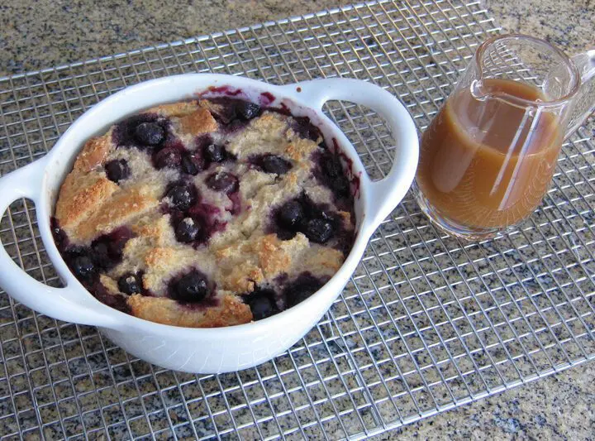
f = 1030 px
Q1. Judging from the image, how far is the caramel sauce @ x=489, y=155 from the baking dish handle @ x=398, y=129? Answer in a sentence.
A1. The estimated distance from the baking dish handle @ x=398, y=129 to the caramel sauce @ x=489, y=155 is 4.4 cm.

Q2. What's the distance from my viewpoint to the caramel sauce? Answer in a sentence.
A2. The distance between the lens and the caramel sauce is 41.7 cm.

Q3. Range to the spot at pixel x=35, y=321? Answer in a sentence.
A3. From the viewpoint of this photo, the spot at pixel x=35, y=321 is 41.2 cm away.

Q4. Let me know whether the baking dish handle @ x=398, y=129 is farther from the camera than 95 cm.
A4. no

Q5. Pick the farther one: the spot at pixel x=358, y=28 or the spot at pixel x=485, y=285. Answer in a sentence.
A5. Between the spot at pixel x=358, y=28 and the spot at pixel x=485, y=285, the more distant from the lens is the spot at pixel x=358, y=28.

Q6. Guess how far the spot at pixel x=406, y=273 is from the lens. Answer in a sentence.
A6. The camera is separated from the spot at pixel x=406, y=273 by 44.1 cm.

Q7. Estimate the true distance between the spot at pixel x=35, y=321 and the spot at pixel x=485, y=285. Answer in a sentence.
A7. The distance separating the spot at pixel x=35, y=321 and the spot at pixel x=485, y=285 is roughly 18.7 cm.

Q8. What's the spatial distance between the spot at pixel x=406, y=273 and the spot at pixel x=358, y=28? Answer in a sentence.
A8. As the crow flies, the spot at pixel x=406, y=273 to the spot at pixel x=358, y=28 is 15.5 cm.

